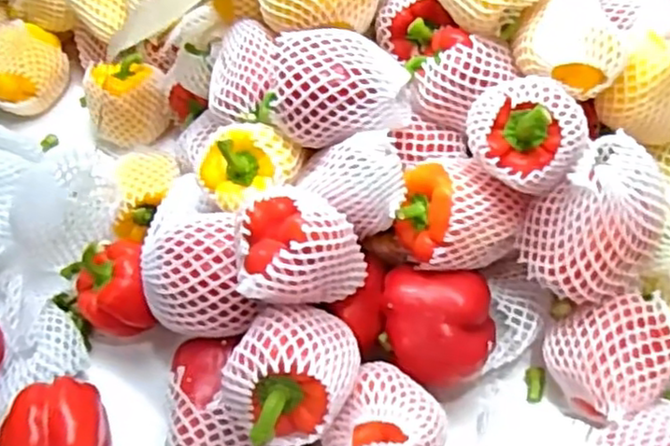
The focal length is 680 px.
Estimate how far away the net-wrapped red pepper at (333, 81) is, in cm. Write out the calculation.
Endpoints: (272, 77), (410, 77)
True size ~ 12.0 cm
Size in pixels = 410 - 272 = 138 px
Distance = focal length * true size / size in pixels = 680 * 12.0 / 138 = 59.1 cm
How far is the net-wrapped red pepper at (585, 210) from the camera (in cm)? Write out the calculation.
Endpoints: (650, 154), (530, 278)
True size ~ 14.0 cm
Size in pixels = sqrt((650 - 530)**2 + (278 - 154)**2) = 173 px
Distance = focal length * true size / size in pixels = 680 * 14.0 / 173 = 55.0 cm
